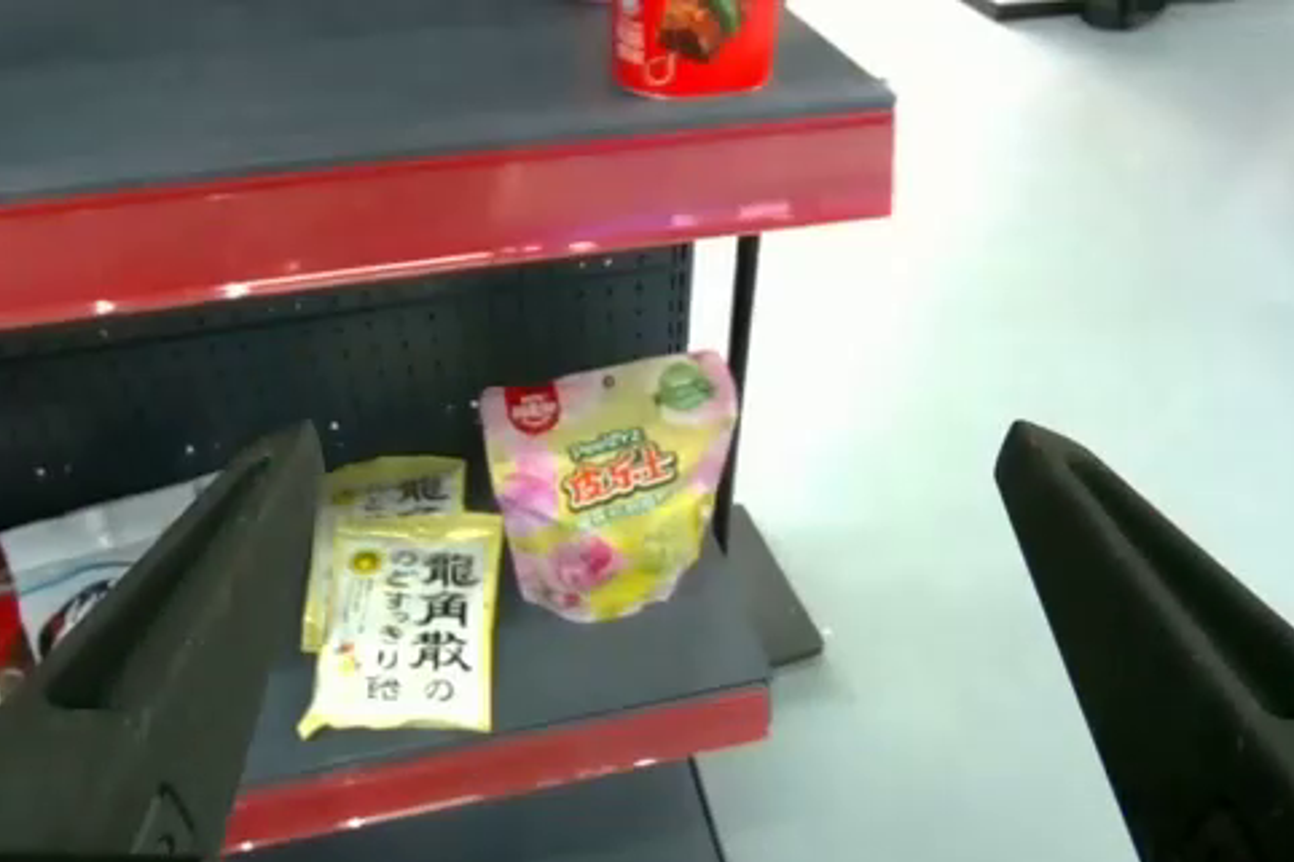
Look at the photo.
Operator: If a scanner read the photo column by column starting from the right, which would it reach first: the yellow packet at (404, 618) or the pink pouch?
Options: the yellow packet | the pink pouch
Robot: the pink pouch
Operator: Which side of the yellow packet at (404, 618) do I nudge, right or left, so it ends up closer to the middle of the image?
Options: right | left
Robot: left
